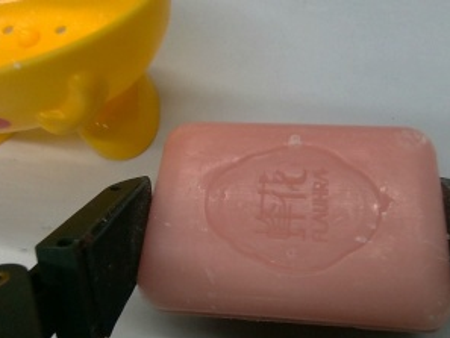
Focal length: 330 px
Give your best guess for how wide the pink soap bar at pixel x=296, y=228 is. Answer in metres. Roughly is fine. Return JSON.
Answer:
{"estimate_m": 0.05}
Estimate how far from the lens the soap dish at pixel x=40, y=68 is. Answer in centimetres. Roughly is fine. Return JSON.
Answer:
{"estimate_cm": 7}
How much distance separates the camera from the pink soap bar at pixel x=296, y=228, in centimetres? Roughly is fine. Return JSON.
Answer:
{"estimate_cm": 8}
